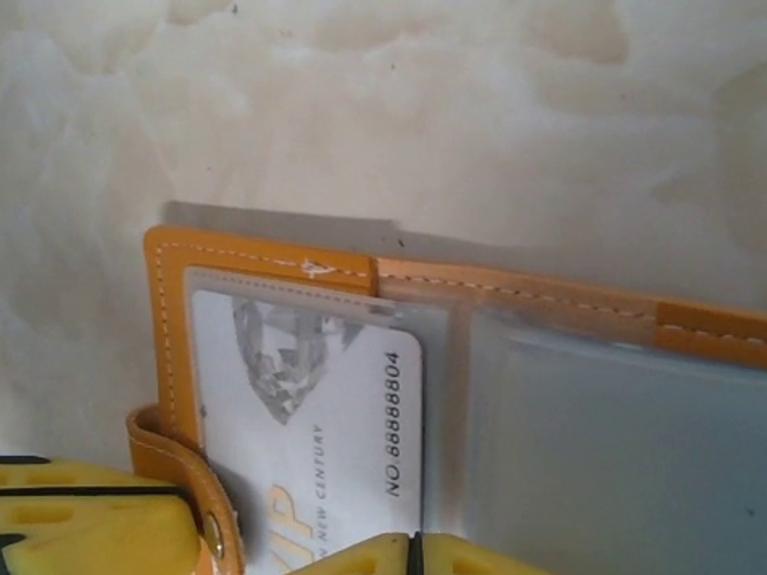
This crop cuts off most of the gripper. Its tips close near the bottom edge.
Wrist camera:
the pale grey credit card at <308, 390> horizontal offset from tool tip: left: 0.019 metres
the pale grey credit card at <308, 390> offset from fingertips along pointing direction: 0.026 metres
